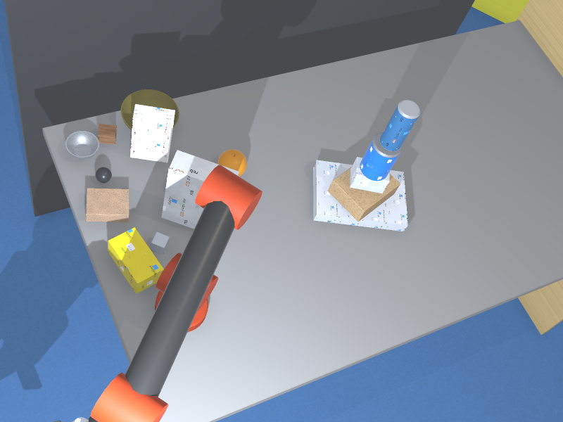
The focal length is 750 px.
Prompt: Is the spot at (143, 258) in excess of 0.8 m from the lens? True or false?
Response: True

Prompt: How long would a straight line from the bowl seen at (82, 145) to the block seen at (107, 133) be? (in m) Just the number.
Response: 0.07

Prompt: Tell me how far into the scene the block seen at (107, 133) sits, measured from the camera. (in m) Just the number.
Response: 1.89

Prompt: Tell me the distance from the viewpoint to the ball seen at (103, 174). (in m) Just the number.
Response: 1.83

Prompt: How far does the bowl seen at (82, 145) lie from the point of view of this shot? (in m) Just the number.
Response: 1.90

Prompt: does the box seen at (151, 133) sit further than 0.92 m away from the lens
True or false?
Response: True

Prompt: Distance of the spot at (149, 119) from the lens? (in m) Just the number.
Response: 1.78

